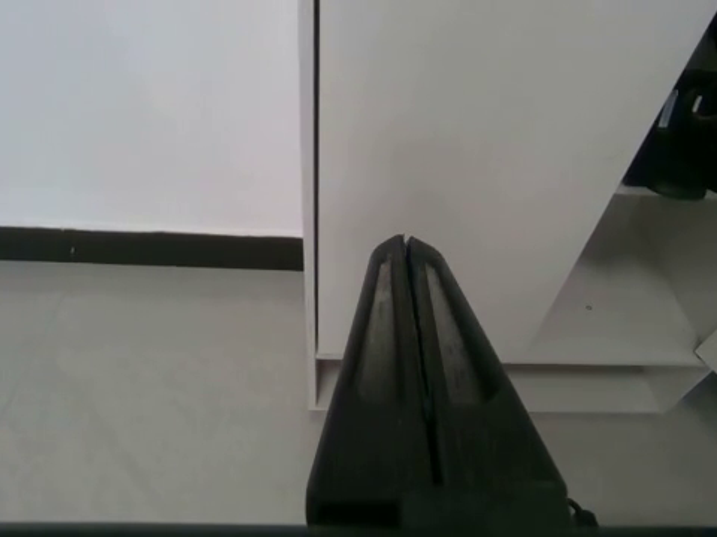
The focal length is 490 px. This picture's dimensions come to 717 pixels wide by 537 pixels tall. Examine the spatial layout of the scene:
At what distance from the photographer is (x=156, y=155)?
58.3 cm

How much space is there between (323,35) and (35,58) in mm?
407

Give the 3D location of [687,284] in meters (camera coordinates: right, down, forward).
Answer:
(0.366, 0.017, 0.525)

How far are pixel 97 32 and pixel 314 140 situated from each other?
1.083 feet

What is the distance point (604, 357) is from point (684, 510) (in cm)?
22.0

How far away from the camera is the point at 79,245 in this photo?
65.6 cm

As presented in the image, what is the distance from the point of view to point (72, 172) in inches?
23.35

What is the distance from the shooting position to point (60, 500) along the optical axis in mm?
491

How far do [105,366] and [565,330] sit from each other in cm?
54.1

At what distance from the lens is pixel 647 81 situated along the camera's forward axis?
0.281 meters

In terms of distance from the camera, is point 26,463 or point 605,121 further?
point 26,463

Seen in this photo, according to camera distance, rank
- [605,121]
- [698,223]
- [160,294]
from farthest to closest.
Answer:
[160,294]
[698,223]
[605,121]

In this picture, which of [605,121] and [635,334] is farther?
[635,334]

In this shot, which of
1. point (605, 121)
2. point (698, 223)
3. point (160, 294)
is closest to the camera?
point (605, 121)

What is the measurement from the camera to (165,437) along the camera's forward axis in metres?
0.541

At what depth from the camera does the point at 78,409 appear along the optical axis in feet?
1.812

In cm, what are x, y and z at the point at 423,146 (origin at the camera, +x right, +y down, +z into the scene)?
(4.4, -8.2, 32.6)

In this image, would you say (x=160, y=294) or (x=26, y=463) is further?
(x=160, y=294)

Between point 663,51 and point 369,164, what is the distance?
0.186 m

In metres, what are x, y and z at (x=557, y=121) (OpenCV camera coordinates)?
(0.127, -0.094, 0.305)

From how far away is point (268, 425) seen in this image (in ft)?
1.835

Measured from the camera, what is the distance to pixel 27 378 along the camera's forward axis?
570 mm

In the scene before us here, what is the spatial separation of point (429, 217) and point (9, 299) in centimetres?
58.3
